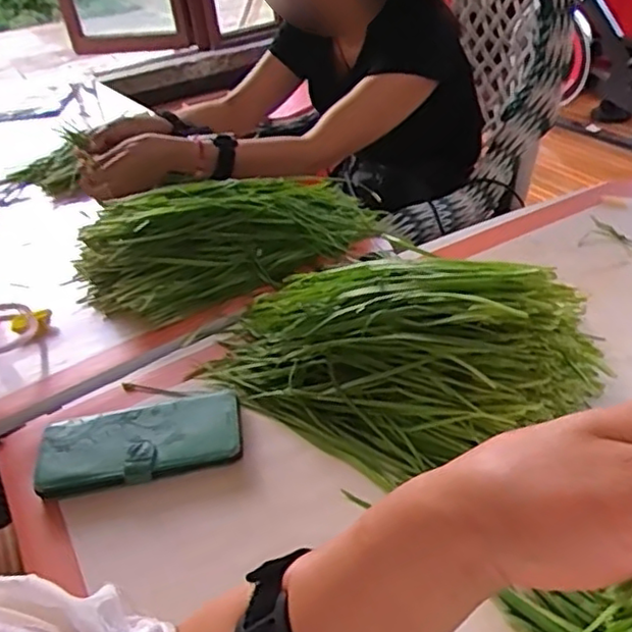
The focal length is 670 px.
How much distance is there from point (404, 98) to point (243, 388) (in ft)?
2.018

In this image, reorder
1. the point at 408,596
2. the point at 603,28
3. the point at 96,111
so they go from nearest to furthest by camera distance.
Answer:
1. the point at 408,596
2. the point at 96,111
3. the point at 603,28

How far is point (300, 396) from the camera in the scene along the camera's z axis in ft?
1.848

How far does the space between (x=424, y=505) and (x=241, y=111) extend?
1.041m

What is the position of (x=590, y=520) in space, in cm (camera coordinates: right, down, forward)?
(7.9, 5.9, 19.2)

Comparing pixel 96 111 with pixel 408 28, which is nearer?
pixel 408 28

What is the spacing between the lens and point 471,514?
8.75 inches

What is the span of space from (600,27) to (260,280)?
221.1 cm

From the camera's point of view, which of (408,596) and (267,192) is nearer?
(408,596)

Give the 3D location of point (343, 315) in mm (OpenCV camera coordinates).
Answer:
(22, 0, 549)

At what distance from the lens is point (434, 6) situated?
1.052 meters

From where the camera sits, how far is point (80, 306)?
749 millimetres

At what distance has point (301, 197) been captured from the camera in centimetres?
81.6

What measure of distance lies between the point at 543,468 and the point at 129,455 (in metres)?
0.400

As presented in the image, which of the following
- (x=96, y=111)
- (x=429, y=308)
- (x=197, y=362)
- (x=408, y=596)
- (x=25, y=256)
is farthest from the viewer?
(x=96, y=111)

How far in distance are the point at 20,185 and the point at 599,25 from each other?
2.156 metres

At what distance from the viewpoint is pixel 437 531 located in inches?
9.18

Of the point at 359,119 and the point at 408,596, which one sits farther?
the point at 359,119

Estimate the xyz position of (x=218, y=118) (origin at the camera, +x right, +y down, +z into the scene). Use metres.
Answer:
(-0.168, -0.341, 1.163)

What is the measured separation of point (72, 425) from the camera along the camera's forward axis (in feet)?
1.891

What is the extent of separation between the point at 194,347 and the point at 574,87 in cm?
230.6

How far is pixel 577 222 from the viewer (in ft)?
2.509

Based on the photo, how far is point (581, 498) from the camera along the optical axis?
0.630 ft
